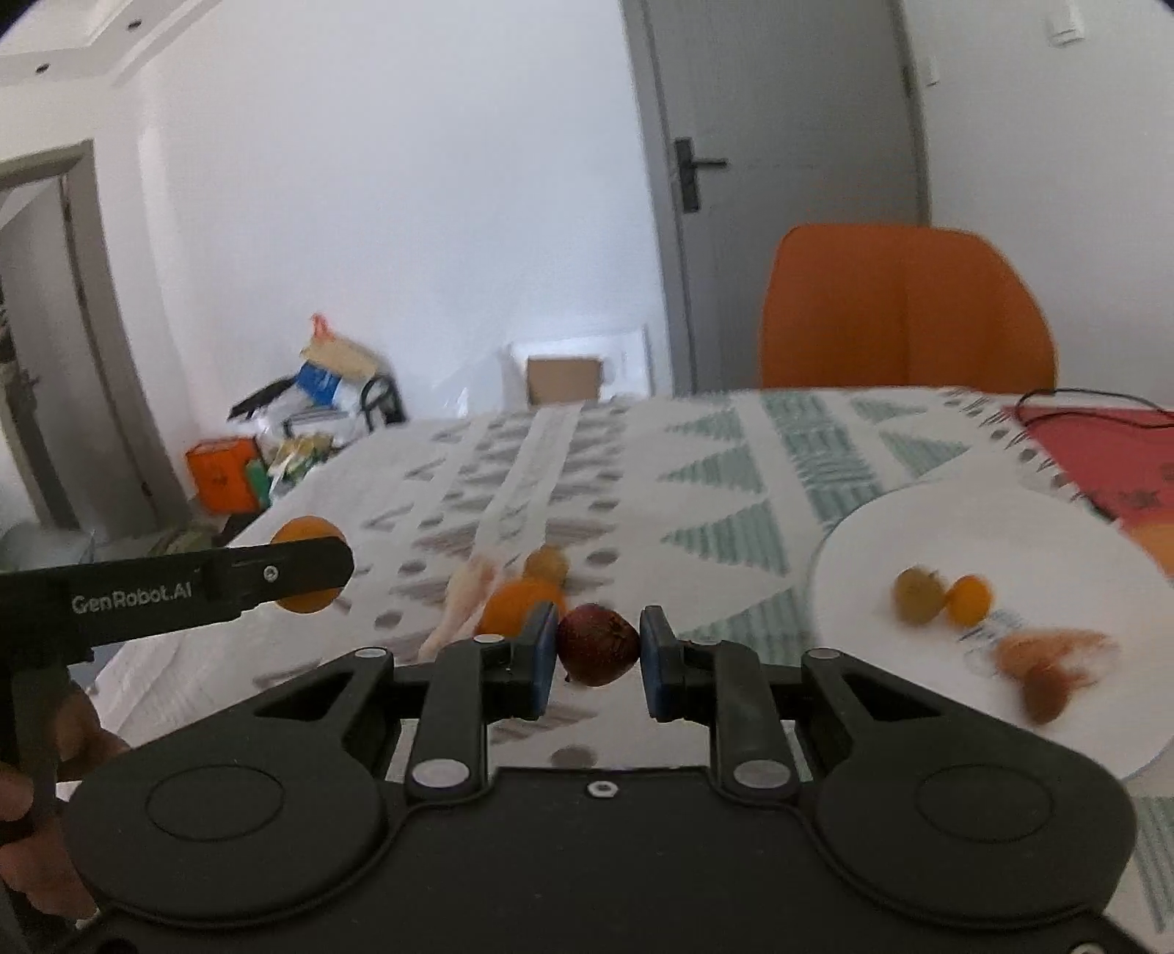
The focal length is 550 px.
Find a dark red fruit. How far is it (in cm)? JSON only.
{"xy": [596, 641], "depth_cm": 11.8}
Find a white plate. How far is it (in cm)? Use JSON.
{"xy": [1054, 564], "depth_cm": 22.5}
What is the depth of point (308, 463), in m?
1.73
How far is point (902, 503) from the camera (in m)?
0.27
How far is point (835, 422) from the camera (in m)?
0.45
